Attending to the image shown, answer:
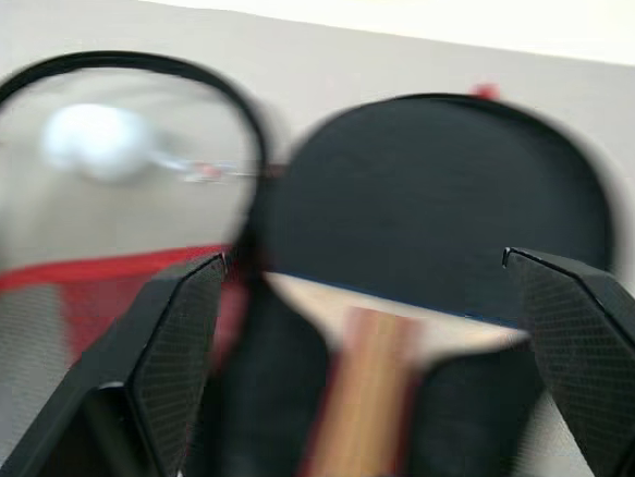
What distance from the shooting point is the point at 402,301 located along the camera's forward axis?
21.2cm

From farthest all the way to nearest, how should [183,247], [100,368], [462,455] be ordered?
[183,247], [462,455], [100,368]

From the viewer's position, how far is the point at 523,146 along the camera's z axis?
0.908 ft

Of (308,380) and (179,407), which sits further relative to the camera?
(308,380)

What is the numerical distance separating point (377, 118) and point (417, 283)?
0.130 m

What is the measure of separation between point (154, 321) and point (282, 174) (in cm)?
20.2

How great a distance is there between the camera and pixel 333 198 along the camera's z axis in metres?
0.253

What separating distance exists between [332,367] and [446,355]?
52 millimetres

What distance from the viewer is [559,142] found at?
0.920ft

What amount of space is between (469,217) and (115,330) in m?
0.216

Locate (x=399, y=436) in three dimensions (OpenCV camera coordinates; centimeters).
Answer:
(3.3, 8.1, 17.6)

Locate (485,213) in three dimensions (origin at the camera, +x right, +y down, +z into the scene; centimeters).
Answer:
(9.7, -1.4, 24.6)

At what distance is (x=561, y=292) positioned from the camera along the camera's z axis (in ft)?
0.271

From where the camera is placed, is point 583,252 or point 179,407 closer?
point 179,407

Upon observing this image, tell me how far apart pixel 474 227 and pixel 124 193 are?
223 mm

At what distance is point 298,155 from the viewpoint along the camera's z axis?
274mm

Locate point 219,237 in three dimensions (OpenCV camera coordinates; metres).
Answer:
(-0.060, 0.000, 0.265)

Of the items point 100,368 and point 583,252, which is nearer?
point 100,368

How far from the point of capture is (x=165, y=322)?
70 millimetres

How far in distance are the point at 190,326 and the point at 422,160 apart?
0.223 metres

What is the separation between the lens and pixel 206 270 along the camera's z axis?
0.091 metres

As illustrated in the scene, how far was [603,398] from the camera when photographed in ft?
0.228

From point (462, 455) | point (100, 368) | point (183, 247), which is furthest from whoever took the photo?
point (183, 247)
